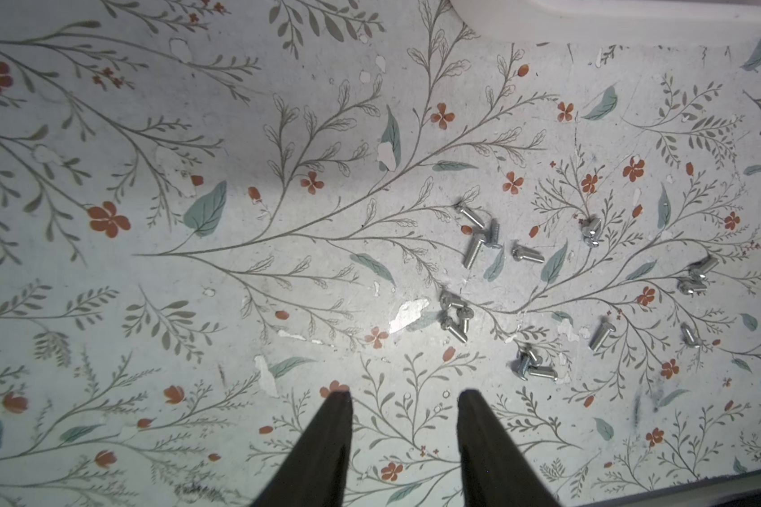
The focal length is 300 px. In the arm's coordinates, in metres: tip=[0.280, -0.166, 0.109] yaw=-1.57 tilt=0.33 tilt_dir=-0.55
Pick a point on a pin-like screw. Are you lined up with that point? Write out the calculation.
Pin-like screw: at (480, 240)
Spot straight below the gripper: (384, 287)
Offset right in the image: about 0.063 m
Offset up in the image: about 0.028 m
Image right, in the arm's axes = (cos(yaw), sin(yaw)) = (cos(-1.57), sin(-1.57)) = (0.001, -1.000)
Image up, in the arm's axes = (-sin(yaw), cos(yaw)) = (1.000, 0.001)
Move = offset right * image right + offset up * image up = 0.063 * (0.001, -1.000) + 0.028 * (1.000, 0.001) = (0.028, -0.063) m
Target = tip + move = (0.280, -0.166) + (0.028, -0.063) = (0.308, -0.229) m
Distance to move = sqrt(0.028^2 + (-0.063)^2) = 0.069 m
Lined up (within 0.02 m)? 0.069 >= 0.02, so no
